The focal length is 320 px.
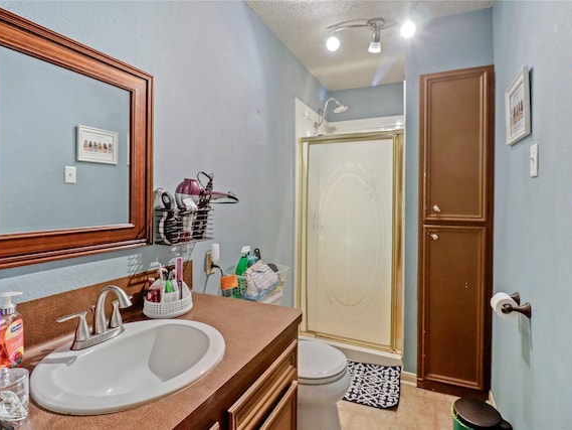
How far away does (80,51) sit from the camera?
3.38 ft

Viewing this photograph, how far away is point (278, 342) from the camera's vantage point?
1.03 m

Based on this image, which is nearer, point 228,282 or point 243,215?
point 228,282

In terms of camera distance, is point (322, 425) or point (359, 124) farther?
point (359, 124)

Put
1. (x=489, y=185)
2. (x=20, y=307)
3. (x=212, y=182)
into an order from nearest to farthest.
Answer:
(x=20, y=307), (x=212, y=182), (x=489, y=185)

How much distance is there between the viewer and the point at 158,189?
131cm

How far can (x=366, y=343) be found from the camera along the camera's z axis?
2.50 metres

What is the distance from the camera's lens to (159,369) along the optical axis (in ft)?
3.32

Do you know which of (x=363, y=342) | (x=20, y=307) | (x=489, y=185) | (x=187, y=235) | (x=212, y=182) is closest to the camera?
(x=20, y=307)

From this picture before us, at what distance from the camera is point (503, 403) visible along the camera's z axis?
1.60 meters

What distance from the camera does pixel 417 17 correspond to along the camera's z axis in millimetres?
2045

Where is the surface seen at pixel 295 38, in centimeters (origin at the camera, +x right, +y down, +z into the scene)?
(7, -126, 230)

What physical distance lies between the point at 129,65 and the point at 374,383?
2269mm

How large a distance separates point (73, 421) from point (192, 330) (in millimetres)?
412

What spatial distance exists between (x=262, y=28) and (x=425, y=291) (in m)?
2.02

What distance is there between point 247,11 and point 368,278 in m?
1.99

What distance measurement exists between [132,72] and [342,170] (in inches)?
66.8

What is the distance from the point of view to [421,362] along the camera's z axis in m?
2.10

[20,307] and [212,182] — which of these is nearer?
[20,307]

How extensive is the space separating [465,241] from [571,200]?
117cm

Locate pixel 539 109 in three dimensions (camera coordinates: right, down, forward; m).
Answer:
(0.92, -0.38, 1.13)

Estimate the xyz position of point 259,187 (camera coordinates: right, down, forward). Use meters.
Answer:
(-0.17, -0.18, 2.08)

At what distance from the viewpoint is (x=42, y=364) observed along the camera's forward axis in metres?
0.81
